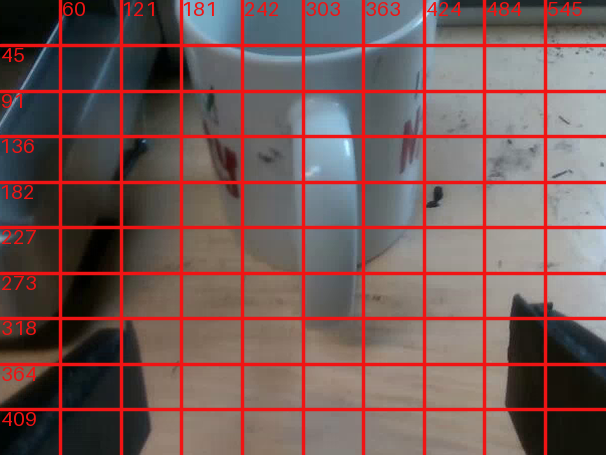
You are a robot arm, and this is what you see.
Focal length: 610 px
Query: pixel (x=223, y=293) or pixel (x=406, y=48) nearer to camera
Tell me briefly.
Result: pixel (x=406, y=48)
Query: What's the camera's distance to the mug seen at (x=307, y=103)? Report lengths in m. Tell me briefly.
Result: Roughly 0.174 m from the viewpoint.
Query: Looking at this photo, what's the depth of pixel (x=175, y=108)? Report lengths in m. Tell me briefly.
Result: It's about 0.314 m away.
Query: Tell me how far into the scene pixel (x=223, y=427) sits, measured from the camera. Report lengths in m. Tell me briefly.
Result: Around 0.199 m.
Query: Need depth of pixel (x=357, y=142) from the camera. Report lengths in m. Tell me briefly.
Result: Looks like 0.190 m.
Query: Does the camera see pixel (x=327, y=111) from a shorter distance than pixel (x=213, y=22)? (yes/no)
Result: Yes.
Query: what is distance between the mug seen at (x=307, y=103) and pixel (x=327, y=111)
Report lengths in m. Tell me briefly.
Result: ~0.007 m
